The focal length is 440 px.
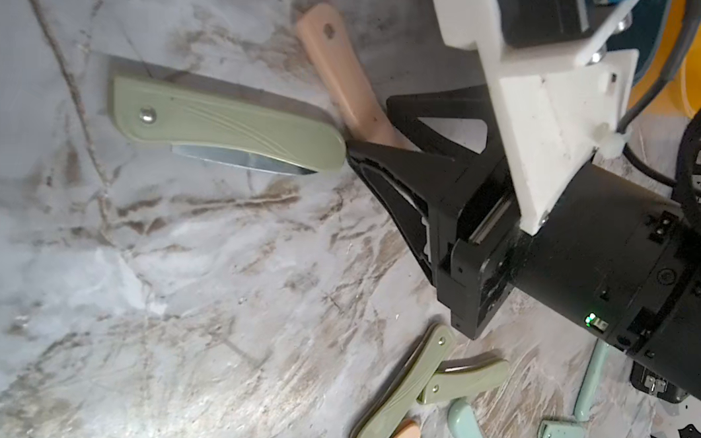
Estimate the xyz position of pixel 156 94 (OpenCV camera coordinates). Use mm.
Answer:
(-71, -42, 183)

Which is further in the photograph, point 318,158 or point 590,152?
point 318,158

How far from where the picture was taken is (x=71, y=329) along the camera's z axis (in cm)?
17.8

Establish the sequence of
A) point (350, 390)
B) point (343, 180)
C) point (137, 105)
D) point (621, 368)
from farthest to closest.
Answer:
1. point (621, 368)
2. point (350, 390)
3. point (343, 180)
4. point (137, 105)

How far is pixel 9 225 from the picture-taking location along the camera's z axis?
0.546 ft

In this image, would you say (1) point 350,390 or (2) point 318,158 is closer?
(2) point 318,158

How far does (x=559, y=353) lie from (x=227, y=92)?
36.8 cm

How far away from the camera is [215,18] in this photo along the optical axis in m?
0.197

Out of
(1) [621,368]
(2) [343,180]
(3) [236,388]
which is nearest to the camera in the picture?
(3) [236,388]

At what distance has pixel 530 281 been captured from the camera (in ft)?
0.555

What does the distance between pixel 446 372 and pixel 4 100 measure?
261 mm

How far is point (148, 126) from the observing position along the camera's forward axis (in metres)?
0.183

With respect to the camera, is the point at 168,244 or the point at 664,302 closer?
the point at 664,302

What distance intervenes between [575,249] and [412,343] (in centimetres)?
15.2

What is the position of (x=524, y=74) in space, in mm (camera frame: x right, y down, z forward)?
(46, -34, 118)

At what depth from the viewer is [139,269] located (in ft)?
0.623

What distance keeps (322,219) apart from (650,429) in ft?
2.253

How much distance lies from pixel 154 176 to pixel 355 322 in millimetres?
126

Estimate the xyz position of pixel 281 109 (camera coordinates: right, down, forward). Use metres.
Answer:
(-0.030, -0.044, 0.213)

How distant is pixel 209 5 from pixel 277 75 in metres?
0.035

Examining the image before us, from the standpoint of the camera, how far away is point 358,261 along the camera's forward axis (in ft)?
0.827

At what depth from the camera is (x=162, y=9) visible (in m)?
0.187

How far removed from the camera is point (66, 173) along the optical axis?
174mm
